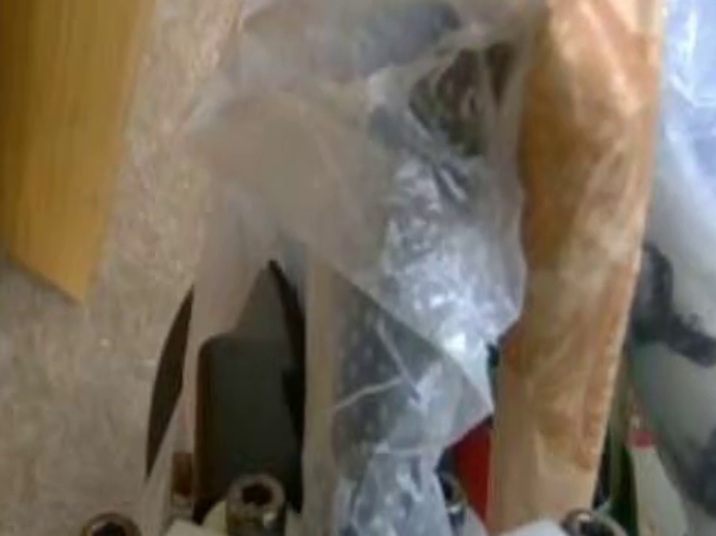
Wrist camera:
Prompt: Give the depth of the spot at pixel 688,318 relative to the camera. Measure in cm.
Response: 19.4

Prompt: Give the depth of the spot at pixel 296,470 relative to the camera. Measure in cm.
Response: 11.0

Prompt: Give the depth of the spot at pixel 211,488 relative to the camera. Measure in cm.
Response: 10.9

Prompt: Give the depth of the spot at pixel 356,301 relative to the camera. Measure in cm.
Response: 10.1

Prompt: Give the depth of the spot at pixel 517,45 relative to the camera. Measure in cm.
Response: 10.0

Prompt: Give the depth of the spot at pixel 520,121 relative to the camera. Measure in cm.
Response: 10.3

